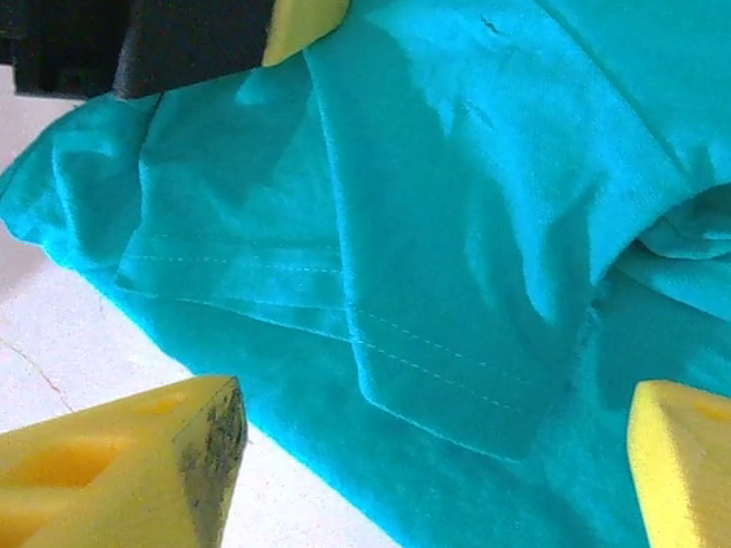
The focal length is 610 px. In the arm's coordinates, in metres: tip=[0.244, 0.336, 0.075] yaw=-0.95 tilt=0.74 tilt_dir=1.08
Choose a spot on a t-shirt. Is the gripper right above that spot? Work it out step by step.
T-shirt: at (633, 22)
Going straight down, the gripper lands at: (518, 374)
Gap right in the image ≈ 0.029 m
Gap up in the image ≈ 0.077 m
Image right, in the arm's axes = (cos(yaw), sin(yaw)) = (cos(-0.95), sin(-0.95)) = (0.582, -0.813)
Image up, in the arm's axes = (-sin(yaw), cos(yaw)) = (0.813, 0.582)
Move = gap right · image right + gap up · image up = 0.029 · (0.582, -0.813) + 0.077 · (0.813, 0.582) = (0.079, 0.021) m
New position = tip + move = (0.244, 0.336) + (0.079, 0.021) = (0.323, 0.357) m
Distance to move = √(0.079² + 0.021²) = 0.082 m
Lined up (within 0.02 m)? 0.082 ≥ 0.02, so no
